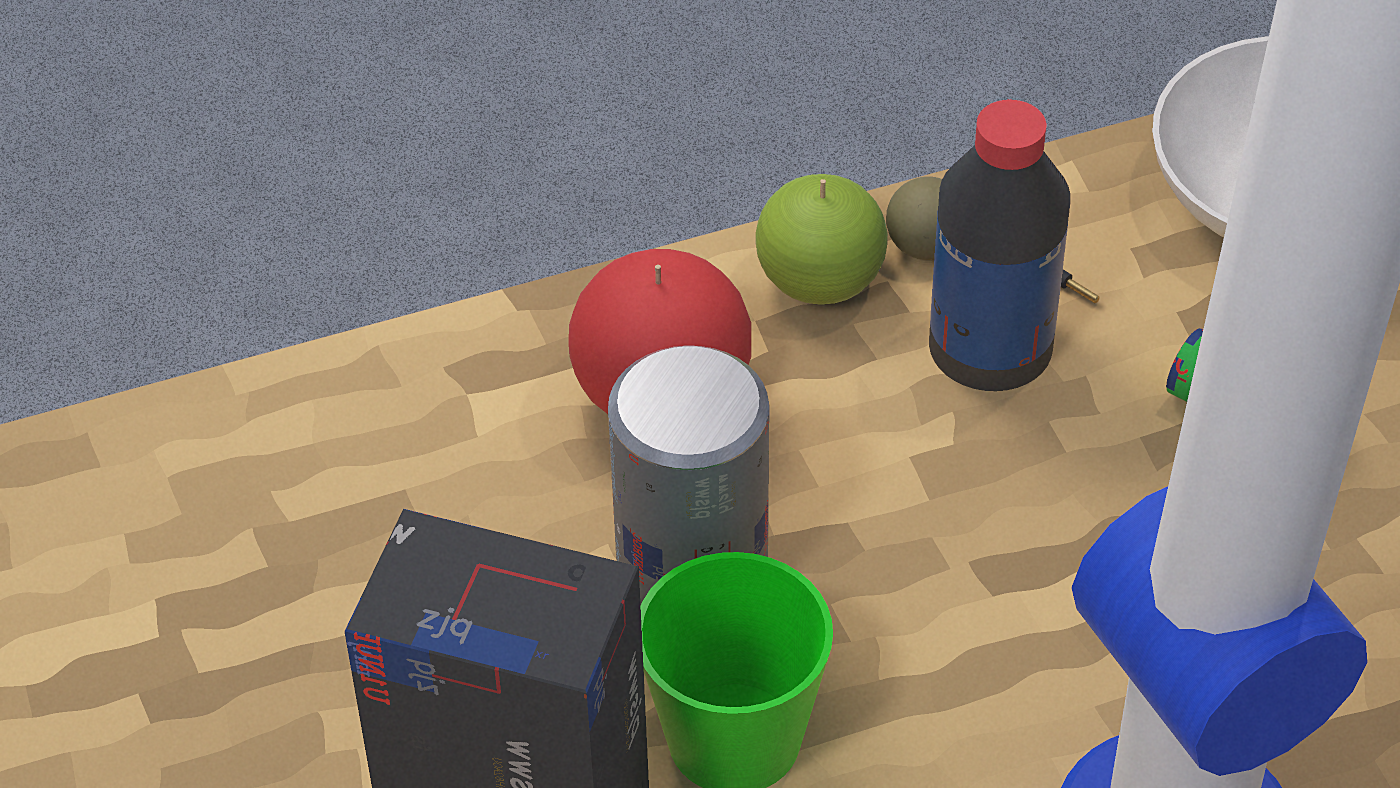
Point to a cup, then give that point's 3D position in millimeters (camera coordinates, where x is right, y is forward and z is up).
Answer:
(734,659), at (15, 1253, -112)

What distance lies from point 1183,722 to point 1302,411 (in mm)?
150

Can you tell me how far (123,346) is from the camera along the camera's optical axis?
8.737 ft

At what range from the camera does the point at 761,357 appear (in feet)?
4.552

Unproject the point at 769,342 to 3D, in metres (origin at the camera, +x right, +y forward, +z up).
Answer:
(0.033, 1.394, 0.024)

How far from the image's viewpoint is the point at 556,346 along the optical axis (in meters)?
1.394

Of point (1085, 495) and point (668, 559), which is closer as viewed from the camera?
point (668, 559)

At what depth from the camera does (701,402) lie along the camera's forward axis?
3.971 ft

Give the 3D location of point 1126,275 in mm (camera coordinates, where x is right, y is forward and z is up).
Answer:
(204, 1418, 57)

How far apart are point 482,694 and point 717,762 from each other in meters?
0.150

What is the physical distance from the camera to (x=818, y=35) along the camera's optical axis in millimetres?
2916

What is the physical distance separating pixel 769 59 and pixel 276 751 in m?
1.732

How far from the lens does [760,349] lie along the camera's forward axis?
139.1 centimetres

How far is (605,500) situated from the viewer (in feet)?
4.375

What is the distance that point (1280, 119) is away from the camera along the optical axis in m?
0.871

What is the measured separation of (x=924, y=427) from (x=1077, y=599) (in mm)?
277

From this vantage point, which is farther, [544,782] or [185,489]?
[185,489]

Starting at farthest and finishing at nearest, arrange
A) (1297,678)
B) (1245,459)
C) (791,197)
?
(791,197) > (1297,678) > (1245,459)
